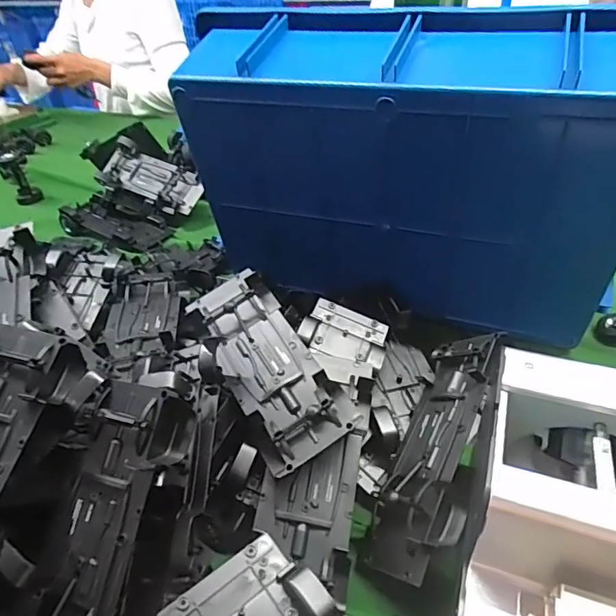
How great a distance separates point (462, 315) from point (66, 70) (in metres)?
1.182

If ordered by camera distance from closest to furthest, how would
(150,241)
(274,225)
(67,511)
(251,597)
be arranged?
(251,597)
(67,511)
(274,225)
(150,241)

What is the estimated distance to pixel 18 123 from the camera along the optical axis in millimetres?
1196

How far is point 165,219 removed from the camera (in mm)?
777

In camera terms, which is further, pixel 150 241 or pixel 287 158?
pixel 150 241

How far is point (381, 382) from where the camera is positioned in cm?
44.0

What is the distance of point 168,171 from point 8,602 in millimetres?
656

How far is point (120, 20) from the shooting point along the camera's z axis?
1228 mm

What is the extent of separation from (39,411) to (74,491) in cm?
5.5

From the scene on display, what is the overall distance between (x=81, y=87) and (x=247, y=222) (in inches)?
39.01

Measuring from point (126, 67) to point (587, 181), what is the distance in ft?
3.958

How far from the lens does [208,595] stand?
0.263 m

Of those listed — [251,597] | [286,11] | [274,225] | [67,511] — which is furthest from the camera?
[274,225]

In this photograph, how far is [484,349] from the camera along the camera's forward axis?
14.85 inches

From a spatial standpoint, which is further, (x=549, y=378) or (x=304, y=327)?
(x=304, y=327)

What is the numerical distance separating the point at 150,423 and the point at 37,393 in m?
0.080

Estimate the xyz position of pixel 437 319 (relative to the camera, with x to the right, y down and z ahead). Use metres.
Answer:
(0.146, 0.013, 0.540)

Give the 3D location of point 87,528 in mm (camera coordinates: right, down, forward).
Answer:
(-135, 135, 293)

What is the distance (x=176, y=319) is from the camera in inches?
18.52

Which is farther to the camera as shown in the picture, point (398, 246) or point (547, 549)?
point (398, 246)

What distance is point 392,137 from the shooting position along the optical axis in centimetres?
43.9

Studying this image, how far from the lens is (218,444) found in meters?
0.375

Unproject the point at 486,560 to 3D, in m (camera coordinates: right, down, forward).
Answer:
(0.103, 0.146, 0.277)
